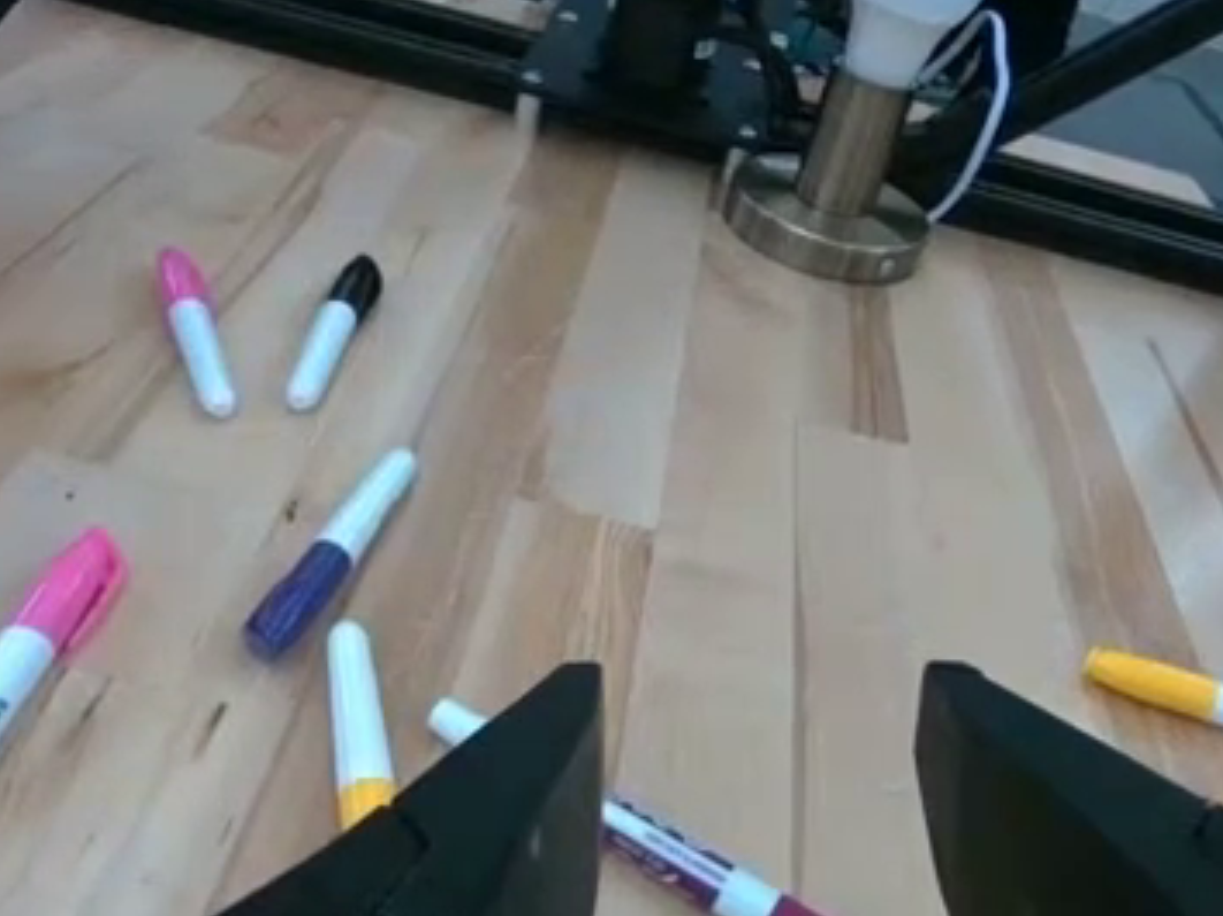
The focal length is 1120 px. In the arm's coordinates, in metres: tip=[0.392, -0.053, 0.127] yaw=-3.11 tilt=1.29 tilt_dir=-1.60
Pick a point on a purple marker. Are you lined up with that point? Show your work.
Purple marker: pixel (295, 603)
Going straight down, the gripper lands: below the image
Offset right in the image ≈ -0.082 m
Offset up in the image ≈ 0.133 m
Image right, in the arm's axes = (cos(yaw), sin(yaw)) = (cos(-3.11), sin(-3.11)) = (-1.000, -0.032)
Image up, in the arm's axes = (-sin(yaw), cos(yaw)) = (0.032, -1.000)
Move = offset right × image right + offset up × image up = -0.082 × (-1.000, -0.032) + 0.133 × (0.032, -1.000) = (0.086, -0.130) m
Goal = tip + move = (0.392, -0.053) + (0.086, -0.130) = (0.478, -0.183) m
Distance to move = √(0.086² + (-0.130)²) = 0.156 m
Lined up (within 0.02 m)? 0.156 ≥ 0.02, so no
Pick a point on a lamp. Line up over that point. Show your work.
Lamp: pixel (817, 216)
Going straight down, the gripper lands: below the image
Offset right in the image ≈ 0.076 m
Offset up in the image ≈ 0.417 m
Image right, in the arm's axes = (cos(yaw), sin(yaw)) = (cos(-3.11), sin(-3.11)) = (-1.000, -0.032)
Image up, in the arm's axes = (-sin(yaw), cos(yaw)) = (0.032, -1.000)
Move = offset right × image right + offset up × image up = 0.076 × (-1.000, -0.032) + 0.417 × (0.032, -1.000) = (-0.063, -0.419) m
Goal = tip + move = (0.392, -0.053) + (-0.063, -0.419) = (0.329, -0.472) m
Distance to move = √((-0.063)² + (-0.419)²) = 0.424 m
Lined up to begin with (within 0.02 m)? 0.424 ≥ 0.02, so no
